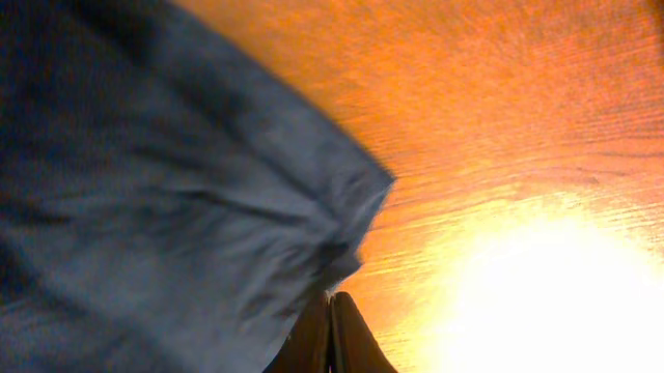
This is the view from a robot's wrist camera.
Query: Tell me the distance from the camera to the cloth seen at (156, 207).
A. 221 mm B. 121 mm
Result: A.
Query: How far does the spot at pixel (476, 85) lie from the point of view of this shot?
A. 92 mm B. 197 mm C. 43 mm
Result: B.
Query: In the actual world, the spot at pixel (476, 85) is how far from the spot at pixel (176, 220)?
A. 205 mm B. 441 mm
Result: A.
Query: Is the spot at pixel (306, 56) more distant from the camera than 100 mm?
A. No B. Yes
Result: B.
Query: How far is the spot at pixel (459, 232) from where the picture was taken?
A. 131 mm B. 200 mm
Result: B.
